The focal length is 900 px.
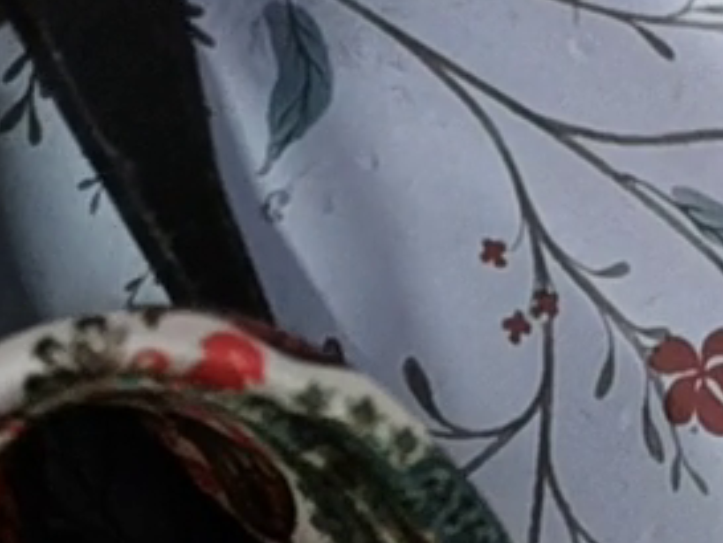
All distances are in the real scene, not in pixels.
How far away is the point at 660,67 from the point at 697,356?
0.042 meters

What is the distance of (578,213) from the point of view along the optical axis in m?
0.122

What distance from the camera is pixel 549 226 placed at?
0.122 meters

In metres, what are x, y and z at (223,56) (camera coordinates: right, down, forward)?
(-0.020, -0.032, 0.130)

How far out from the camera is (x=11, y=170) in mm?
128

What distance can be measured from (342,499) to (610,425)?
62mm

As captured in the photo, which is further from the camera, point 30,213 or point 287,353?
point 30,213

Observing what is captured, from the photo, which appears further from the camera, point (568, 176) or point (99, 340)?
point (568, 176)

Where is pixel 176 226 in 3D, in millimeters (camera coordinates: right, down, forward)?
(-17, -4, 84)

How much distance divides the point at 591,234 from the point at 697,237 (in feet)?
0.051

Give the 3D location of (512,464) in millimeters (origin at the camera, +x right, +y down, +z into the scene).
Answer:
(20, 25, 116)

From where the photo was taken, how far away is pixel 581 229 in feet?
0.400

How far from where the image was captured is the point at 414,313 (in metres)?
0.120

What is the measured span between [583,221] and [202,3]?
0.212ft

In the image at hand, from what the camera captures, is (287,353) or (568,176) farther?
(568,176)

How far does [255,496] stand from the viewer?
0.240 feet

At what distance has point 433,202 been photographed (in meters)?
0.124

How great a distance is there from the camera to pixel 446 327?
120 mm

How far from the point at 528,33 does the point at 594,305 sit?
0.134 feet

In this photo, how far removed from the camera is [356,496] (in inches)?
2.49

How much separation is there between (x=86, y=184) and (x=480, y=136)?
5.7 centimetres
